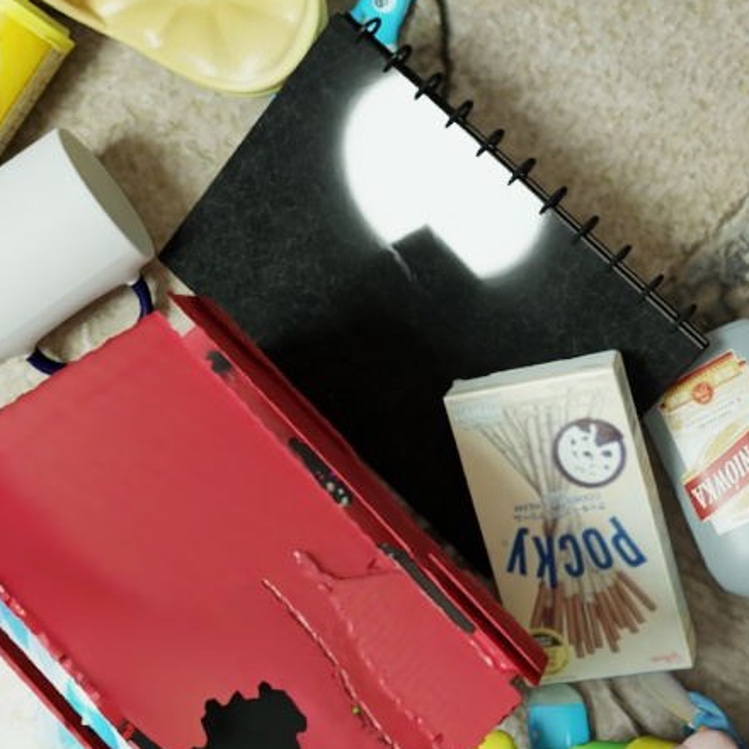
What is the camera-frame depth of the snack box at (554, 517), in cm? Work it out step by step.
Opposite edges: (533, 365), (617, 677)
True size across the view ≈ 14.9 cm
Size in the image = √((617 − 533)² + (677 − 365)²) = 323 px
Focal length ≈ 1560 px
Depth = focal length × true size ÷ size in the image = 1560 × 14.9 ÷ 323 = 72.0 cm
